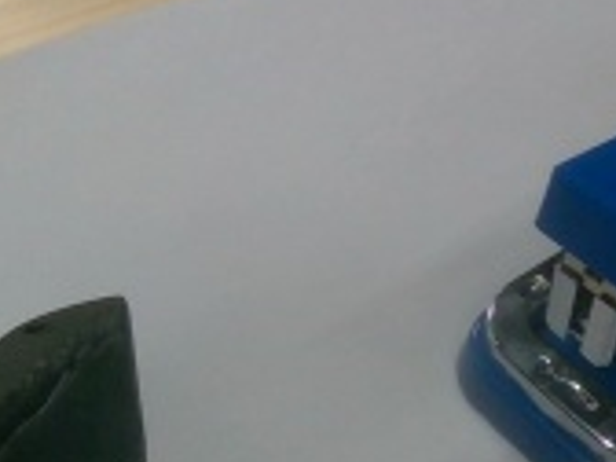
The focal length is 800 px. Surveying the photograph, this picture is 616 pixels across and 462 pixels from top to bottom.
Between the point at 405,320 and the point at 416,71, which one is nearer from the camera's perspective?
the point at 405,320

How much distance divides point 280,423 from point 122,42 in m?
0.163

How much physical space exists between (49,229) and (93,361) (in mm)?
140

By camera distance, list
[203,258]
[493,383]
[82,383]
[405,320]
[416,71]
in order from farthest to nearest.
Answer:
[416,71] > [203,258] > [405,320] > [493,383] > [82,383]

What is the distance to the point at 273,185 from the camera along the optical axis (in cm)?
21.8

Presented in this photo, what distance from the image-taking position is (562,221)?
4.79 inches

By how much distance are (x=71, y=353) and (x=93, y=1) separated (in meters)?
0.300

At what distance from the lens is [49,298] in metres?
0.194

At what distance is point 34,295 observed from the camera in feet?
0.642

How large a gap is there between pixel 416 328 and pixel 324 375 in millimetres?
24

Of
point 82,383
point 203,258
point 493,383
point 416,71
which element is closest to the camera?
point 82,383

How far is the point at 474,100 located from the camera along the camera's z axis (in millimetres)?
239

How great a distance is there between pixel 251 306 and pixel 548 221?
0.083 m

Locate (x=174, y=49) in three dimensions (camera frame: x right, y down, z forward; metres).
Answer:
(-0.042, -0.059, 0.272)

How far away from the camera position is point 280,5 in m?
0.290

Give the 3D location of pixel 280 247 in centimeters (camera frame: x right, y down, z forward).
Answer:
(-0.6, 0.4, 20.0)

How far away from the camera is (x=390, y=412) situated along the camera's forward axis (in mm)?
161

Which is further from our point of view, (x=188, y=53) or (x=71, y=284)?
(x=188, y=53)

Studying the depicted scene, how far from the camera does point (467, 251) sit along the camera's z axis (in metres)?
0.194

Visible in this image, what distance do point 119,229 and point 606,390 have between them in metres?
0.128

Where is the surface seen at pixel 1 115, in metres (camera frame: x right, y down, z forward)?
(-0.089, -0.034, 0.252)

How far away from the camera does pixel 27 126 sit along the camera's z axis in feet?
0.810
